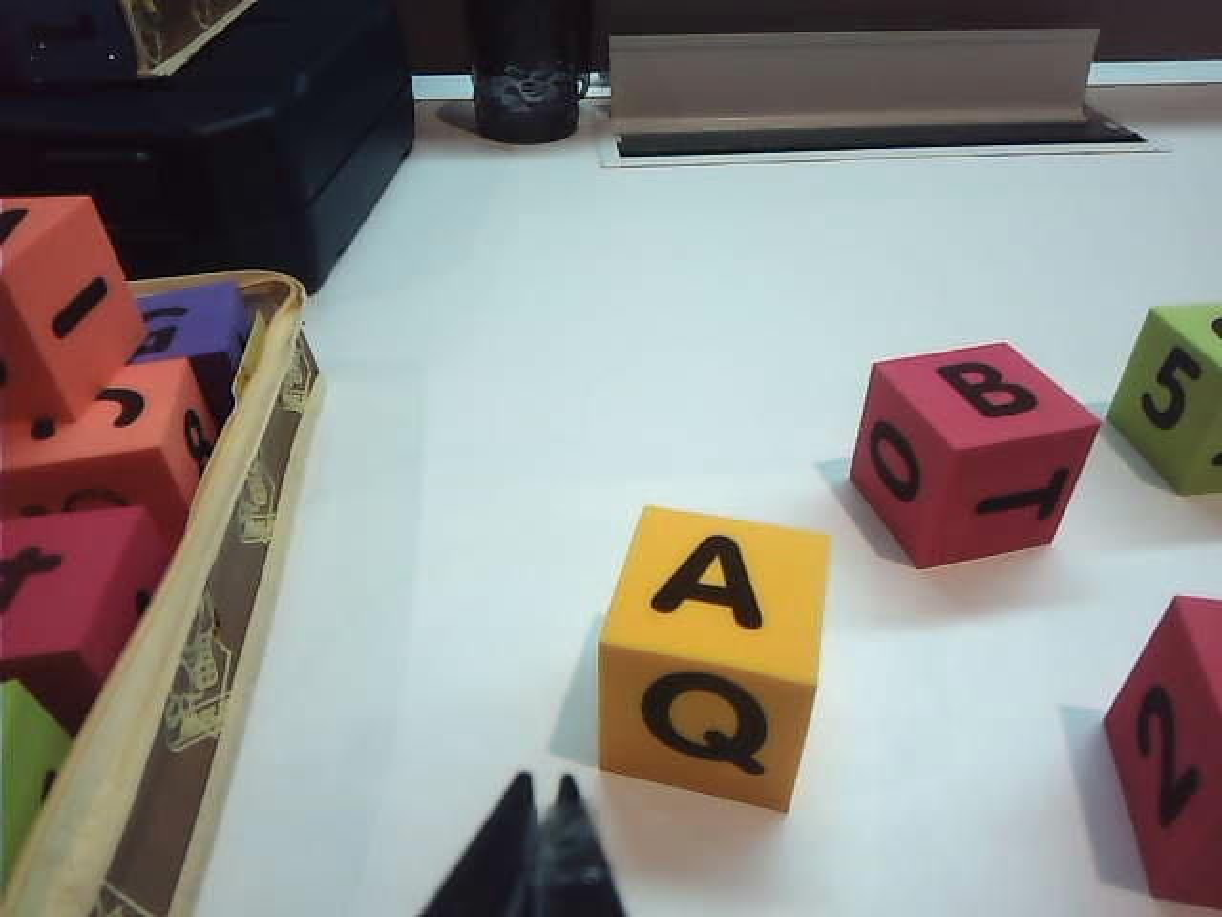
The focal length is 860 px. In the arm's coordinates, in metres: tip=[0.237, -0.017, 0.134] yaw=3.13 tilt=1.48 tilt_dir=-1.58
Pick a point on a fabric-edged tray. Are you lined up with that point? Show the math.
Fabric-edged tray: pixel (125, 830)
Going straight down, the gripper lands: below the image
Gap right in the image ≈ -0.091 m
Gap up in the image ≈ 0.042 m
Image right, in the arm's axes = (cos(yaw), sin(yaw)) = (cos(3.13), sin(3.13)) = (-1.000, 0.012)
Image up, in the arm's axes = (-sin(yaw), cos(yaw)) = (-0.012, -1.000)
Move = gap right × image right + gap up × image up = -0.091 × (-1.000, 0.012) + 0.042 × (-0.012, -1.000) = (0.090, -0.043) m
Goal = tip + move = (0.237, -0.017) + (0.090, -0.043) = (0.327, -0.060) m
Length of the move = √(0.090² + (-0.043)²) = 0.100 m
Lined up (within 0.02 m)? 0.100 ≥ 0.02, so no
